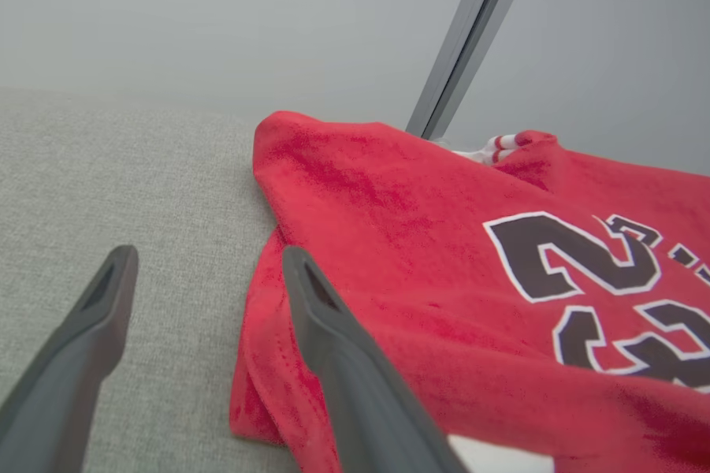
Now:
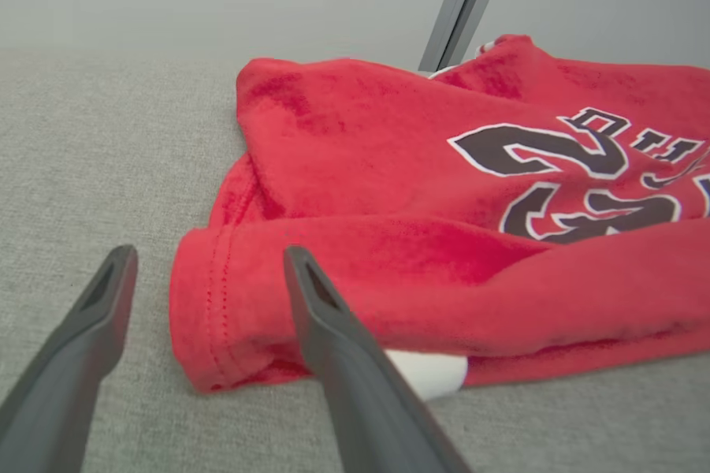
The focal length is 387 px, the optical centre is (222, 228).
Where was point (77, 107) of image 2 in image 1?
[26, 184]
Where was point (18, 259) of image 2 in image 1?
out of view
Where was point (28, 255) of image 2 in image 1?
out of view
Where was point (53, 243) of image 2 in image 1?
out of view
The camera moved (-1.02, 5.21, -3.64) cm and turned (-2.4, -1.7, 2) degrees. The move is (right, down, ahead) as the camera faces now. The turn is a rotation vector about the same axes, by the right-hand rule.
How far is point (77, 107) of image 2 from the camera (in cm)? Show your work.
Same point in image 1: (26, 184)
Lens distortion: small
Without the rotation = (26, 184) rotated by (2.4, 1.7, -2) degrees = (38, 175)
Shift in y = 175 − 107 = 68 px
Pixels from centre = 175 − 228 = -53 px
Depth = (focal length × move down − pixels from centre × move ahead) / shift = (387 × 5.21 − (-53) × (-3.64)) / 68 = (2016.27 − 192.92) / 68 = 1823.35 / 68 = 26.8 cm
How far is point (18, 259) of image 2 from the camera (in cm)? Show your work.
Same point in image 1: out of view, so can't triangulate
Depth ≈ 16.5 cm
